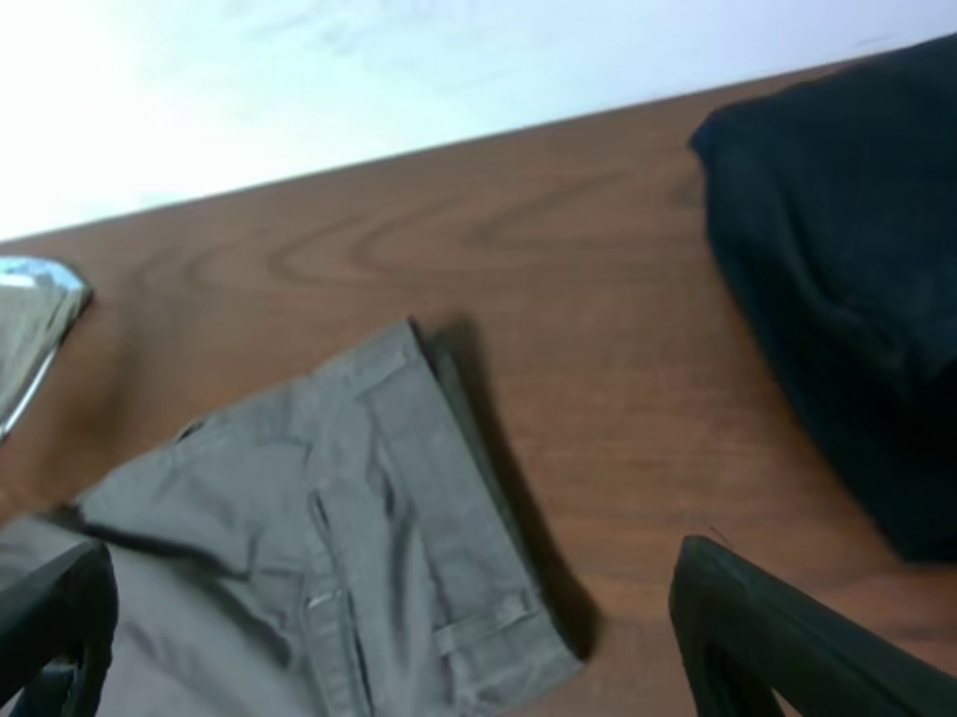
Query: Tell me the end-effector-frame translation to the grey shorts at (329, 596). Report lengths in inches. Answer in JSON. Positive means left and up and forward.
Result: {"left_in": 1.3, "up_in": -7.8, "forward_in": 7.8}
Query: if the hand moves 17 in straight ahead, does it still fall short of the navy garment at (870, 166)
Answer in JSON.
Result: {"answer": false}
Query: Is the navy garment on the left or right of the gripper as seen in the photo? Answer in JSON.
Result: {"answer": "right"}
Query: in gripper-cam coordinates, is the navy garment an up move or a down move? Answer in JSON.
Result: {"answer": "up"}
